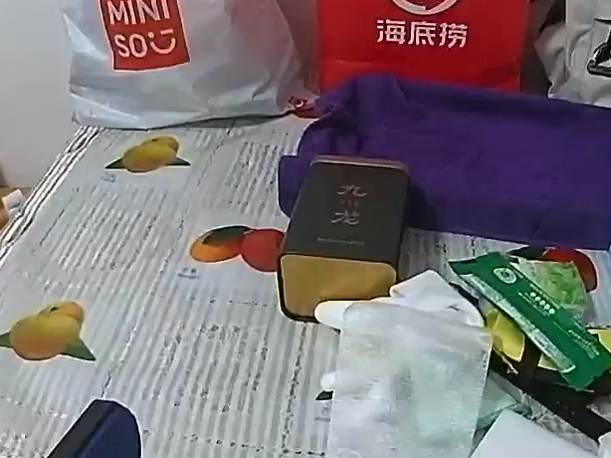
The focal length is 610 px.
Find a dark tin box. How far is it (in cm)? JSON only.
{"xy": [342, 231], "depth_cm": 40.8}
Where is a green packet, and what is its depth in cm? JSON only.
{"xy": [537, 323], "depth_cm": 38.4}
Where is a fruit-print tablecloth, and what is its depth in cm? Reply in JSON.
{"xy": [228, 365], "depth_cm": 39.1}
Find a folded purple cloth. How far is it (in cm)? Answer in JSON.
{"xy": [487, 158], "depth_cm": 60.5}
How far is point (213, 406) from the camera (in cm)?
35.8
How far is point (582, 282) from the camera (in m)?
0.442
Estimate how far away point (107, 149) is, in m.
0.589
